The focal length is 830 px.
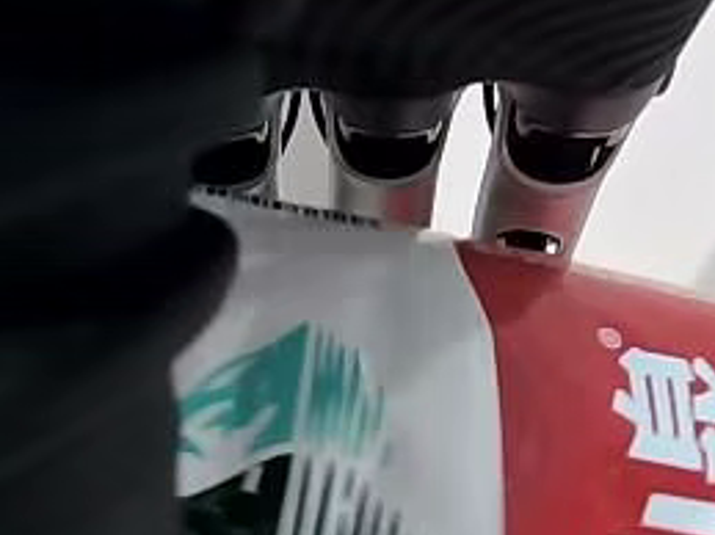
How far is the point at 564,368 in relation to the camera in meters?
0.091

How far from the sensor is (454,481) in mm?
82

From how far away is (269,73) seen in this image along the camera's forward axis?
77mm

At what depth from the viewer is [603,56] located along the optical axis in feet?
0.264

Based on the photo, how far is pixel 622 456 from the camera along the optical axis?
8.7cm

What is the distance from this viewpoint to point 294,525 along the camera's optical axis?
78 mm

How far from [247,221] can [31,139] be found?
0.049m

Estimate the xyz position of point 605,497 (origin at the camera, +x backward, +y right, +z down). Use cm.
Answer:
(-8.5, 2.6, 2.4)

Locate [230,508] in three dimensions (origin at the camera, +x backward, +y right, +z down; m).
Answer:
(-0.078, -0.012, 0.023)

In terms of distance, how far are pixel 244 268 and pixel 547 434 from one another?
0.036 meters

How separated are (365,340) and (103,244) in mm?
39

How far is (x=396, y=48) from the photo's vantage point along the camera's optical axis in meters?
0.078

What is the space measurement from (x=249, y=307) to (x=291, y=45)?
0.085ft

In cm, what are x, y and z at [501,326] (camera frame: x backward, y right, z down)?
(-9.3, 1.6, 0.7)

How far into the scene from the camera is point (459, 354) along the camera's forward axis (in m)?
0.089

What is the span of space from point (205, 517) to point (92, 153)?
4.1cm

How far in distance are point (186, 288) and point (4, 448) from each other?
0.051ft

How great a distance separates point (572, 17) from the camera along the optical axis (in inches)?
2.94
